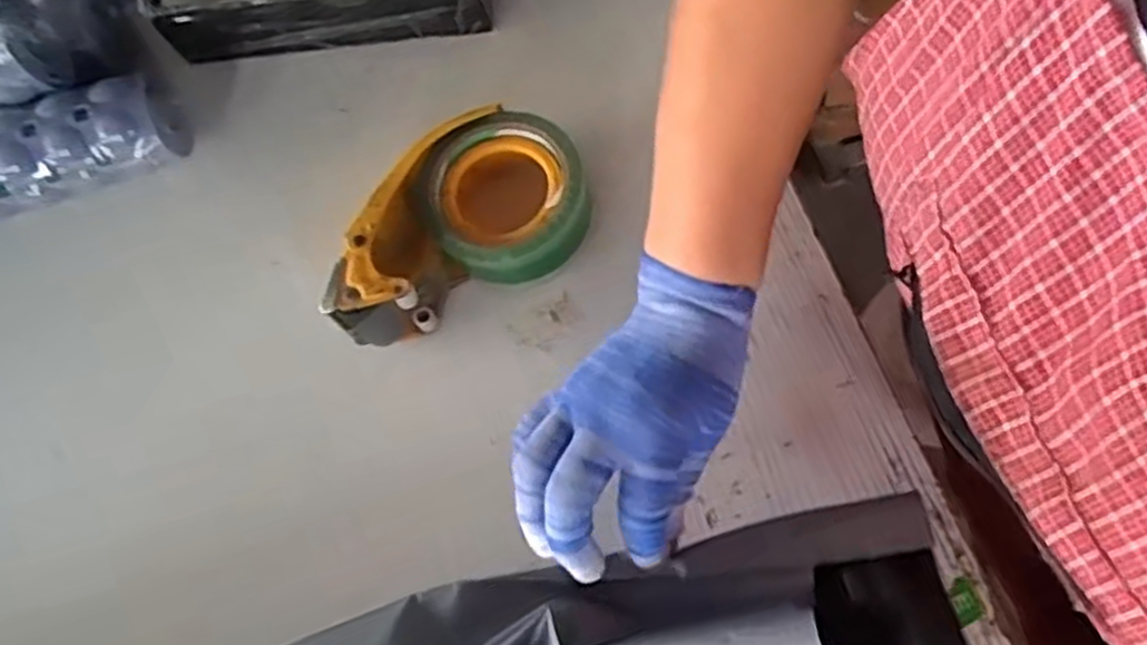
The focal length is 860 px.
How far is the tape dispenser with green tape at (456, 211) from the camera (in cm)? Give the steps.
Edges: (320, 303), (585, 174)
Real span ≈ 17.8 cm
Apparent span = √((585 − 320)² + (303 − 174)²) = 295 px
Distance from the camera = focal length × real span ÷ apparent span = 860 × 17.8 ÷ 295 = 51.9 cm
